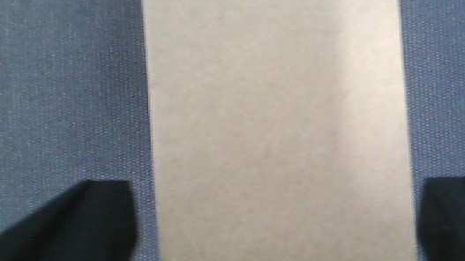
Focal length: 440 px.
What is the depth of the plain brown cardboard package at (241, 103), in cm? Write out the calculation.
Actual size ~ 5.2 cm
Edges: (151, 110), (403, 92)
Size in the image = sqrt((403 - 151)**2 + (110 - 92)**2) = 253 px
Distance = focal length * actual size / size in the image = 440 * 5.2 / 253 = 9.0 cm
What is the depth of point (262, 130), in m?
0.089
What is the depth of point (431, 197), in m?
0.093
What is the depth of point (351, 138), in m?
0.089
